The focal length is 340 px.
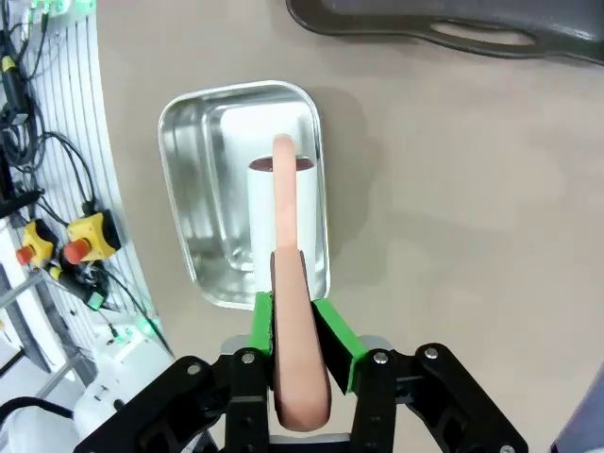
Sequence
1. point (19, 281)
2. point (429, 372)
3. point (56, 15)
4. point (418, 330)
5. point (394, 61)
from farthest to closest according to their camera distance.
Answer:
1. point (19, 281)
2. point (56, 15)
3. point (418, 330)
4. point (394, 61)
5. point (429, 372)

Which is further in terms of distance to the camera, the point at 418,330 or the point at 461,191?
the point at 418,330

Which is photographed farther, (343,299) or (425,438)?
(425,438)

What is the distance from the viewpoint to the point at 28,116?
0.50 metres

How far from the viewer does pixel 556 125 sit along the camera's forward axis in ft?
0.71

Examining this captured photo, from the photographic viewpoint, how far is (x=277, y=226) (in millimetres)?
179

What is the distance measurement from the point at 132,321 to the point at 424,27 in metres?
0.71

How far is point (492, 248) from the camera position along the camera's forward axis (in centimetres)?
27.5

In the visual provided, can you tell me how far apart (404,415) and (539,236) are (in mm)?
280

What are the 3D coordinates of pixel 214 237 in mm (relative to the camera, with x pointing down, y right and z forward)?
(5, -85, 321)

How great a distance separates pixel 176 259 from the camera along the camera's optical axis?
0.36 meters

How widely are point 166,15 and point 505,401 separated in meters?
0.57

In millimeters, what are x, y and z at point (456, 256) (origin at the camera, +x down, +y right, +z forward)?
(22, 137, 287)

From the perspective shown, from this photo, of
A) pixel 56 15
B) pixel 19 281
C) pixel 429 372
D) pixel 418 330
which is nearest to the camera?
pixel 429 372

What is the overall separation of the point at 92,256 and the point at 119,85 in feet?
1.17

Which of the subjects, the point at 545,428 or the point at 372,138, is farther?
the point at 545,428

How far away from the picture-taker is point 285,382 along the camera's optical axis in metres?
0.10

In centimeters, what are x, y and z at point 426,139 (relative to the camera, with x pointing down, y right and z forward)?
(-7.3, 9.7, 25.3)

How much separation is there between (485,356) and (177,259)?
35.8 centimetres

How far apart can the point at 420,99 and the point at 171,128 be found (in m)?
0.20

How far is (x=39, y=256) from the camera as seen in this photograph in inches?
23.32

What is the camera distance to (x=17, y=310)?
0.75 meters

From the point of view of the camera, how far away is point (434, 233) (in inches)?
11.17
